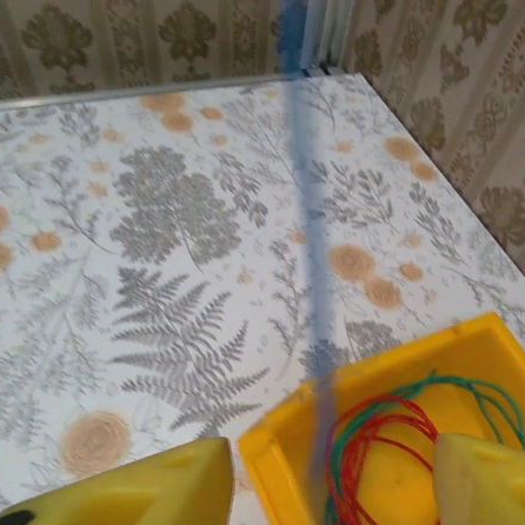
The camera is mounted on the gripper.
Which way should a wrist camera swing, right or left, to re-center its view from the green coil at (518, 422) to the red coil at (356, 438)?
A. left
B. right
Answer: A.
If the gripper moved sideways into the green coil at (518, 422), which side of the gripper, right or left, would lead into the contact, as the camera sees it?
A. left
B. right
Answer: B.
